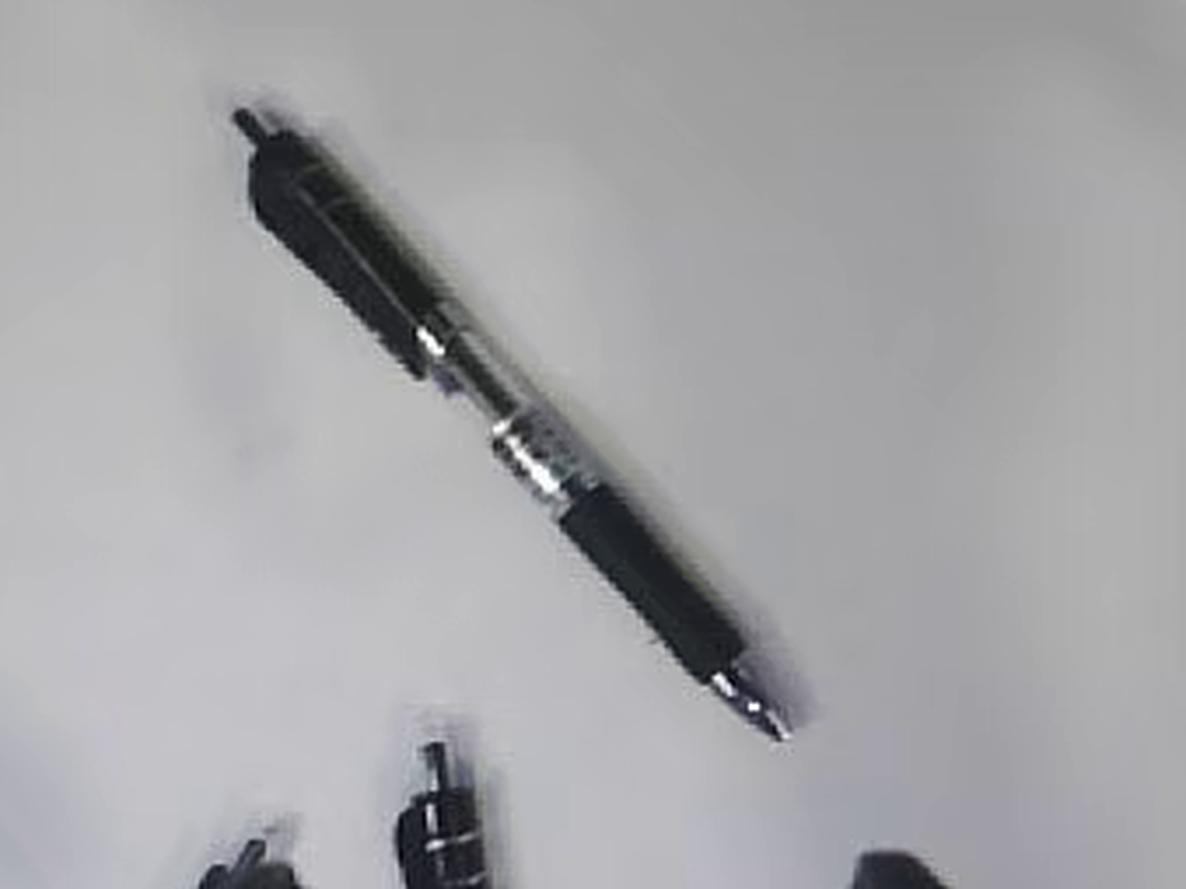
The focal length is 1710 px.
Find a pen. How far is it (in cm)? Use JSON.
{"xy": [309, 204], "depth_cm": 30.4}
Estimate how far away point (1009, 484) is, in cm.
28.9
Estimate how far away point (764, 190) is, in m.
0.29
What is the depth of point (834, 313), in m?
0.29
